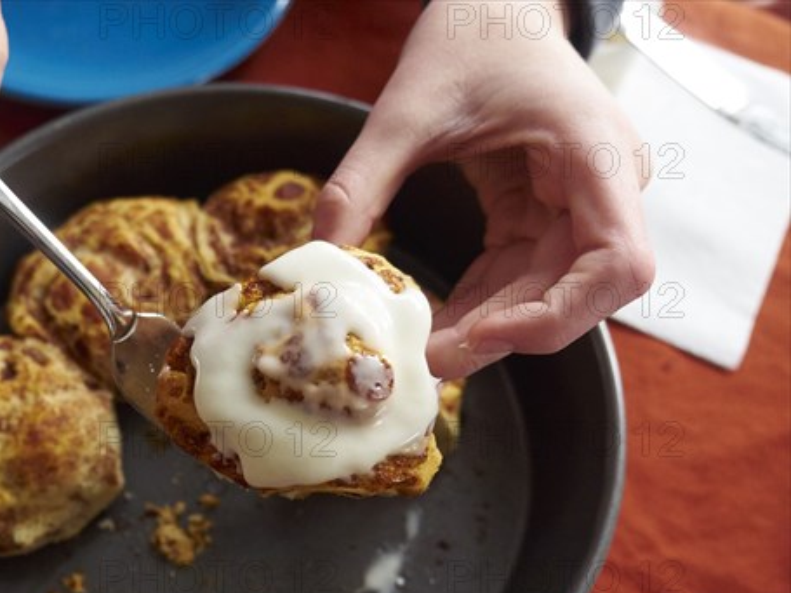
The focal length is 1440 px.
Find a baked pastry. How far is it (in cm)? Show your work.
Pixel: (310, 378)
Edge pixels: (157, 392), (428, 371)
Size in the image = √((428 - 157)² + (392 - 371)²) = 272 px
Physical size ≈ 7.3 cm
Depth = focal length × physical size / size in the image = 1440 × 7.3 / 272 = 38.6 cm
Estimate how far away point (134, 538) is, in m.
0.484
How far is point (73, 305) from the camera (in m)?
0.483
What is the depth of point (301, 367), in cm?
37.9
